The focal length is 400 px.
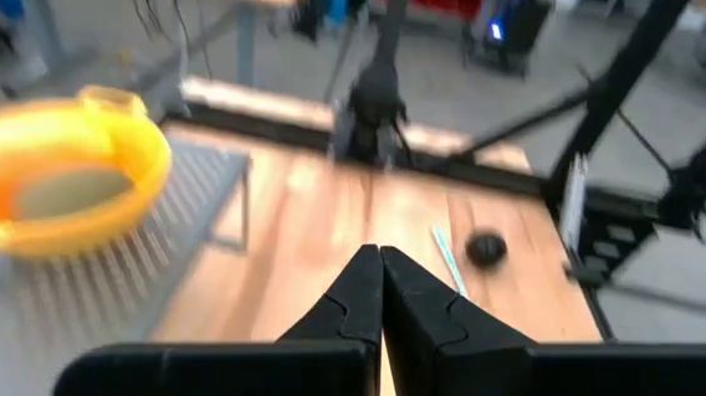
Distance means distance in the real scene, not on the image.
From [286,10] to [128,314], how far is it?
5.896ft

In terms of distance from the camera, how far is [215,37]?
10.488 feet

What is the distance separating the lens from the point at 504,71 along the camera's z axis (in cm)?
390.5

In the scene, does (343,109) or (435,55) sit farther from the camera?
(435,55)

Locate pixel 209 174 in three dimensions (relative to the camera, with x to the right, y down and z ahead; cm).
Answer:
(-14.8, -2.4, 41.0)

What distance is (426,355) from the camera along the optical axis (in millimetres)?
64

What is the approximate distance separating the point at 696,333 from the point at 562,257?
1.671m

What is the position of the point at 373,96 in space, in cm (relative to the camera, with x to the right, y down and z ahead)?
(3.3, -16.8, 66.6)

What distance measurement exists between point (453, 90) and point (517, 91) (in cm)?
66.9

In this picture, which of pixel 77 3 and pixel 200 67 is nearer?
pixel 200 67

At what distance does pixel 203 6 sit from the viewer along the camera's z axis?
10.805 ft

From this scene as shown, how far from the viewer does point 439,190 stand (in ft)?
2.398

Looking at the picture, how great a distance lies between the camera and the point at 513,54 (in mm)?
3780

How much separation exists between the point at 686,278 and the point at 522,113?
1.644 metres

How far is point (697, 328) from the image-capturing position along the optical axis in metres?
1.789

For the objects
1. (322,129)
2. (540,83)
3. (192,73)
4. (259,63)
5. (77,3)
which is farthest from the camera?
(540,83)

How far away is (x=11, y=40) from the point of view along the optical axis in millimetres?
2491

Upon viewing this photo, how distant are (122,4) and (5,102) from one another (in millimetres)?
1745

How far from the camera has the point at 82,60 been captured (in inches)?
101.70

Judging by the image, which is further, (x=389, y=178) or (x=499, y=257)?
(x=389, y=178)

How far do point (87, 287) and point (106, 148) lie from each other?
0.116 m

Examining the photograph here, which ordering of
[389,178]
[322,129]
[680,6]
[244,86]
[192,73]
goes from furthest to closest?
[192,73] → [244,86] → [322,129] → [389,178] → [680,6]

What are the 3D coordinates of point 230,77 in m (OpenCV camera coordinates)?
(-0.846, -0.832, 2.748)
